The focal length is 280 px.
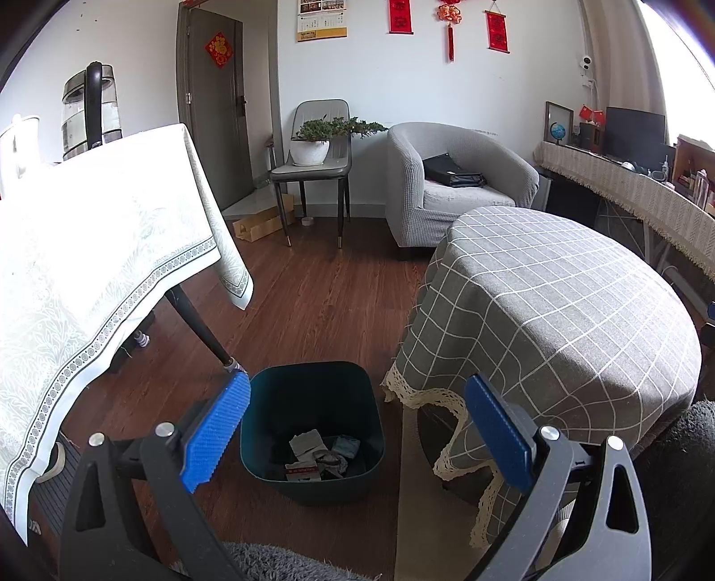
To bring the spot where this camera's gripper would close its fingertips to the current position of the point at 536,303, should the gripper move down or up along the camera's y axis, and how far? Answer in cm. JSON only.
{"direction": "up", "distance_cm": 2.7}

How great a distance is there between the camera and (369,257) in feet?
4.54

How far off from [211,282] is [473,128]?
1.77m

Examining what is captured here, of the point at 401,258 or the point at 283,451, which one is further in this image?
the point at 401,258

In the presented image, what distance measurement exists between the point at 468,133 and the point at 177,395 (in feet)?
6.22

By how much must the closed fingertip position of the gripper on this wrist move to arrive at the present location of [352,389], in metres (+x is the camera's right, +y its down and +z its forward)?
(-0.006, 0.148, 0.388)

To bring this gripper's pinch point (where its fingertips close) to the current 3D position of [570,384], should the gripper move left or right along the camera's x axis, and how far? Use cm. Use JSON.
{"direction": "right", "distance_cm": 18.1}

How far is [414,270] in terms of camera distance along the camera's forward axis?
1273 mm

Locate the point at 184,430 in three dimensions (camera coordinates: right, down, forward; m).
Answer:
(-0.055, 0.043, 0.068)

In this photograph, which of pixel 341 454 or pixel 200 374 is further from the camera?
pixel 200 374

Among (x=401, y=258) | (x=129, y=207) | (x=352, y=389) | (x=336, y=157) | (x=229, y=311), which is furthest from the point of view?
(x=336, y=157)

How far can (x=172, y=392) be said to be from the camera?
720 millimetres

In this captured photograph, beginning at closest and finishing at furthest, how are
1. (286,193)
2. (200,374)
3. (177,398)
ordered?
(177,398) → (200,374) → (286,193)

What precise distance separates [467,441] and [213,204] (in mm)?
577

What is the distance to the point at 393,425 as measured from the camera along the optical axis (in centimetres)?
66.3

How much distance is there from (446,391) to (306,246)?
4.253ft

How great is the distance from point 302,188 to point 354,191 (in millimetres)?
342

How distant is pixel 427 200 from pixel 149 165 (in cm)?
103.0

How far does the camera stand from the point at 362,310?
3.437ft

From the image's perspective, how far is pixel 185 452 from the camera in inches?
2.38

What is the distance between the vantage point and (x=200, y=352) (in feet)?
2.86

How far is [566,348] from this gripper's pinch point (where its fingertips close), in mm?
188

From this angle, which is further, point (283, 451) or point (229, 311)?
point (229, 311)

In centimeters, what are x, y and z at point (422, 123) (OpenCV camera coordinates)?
(39.6, -101.9, 135.7)

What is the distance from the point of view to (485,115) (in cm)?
130.9

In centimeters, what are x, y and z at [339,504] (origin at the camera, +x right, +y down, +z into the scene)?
(-3.5, 47.1, 49.1)

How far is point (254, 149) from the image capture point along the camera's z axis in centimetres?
245.4
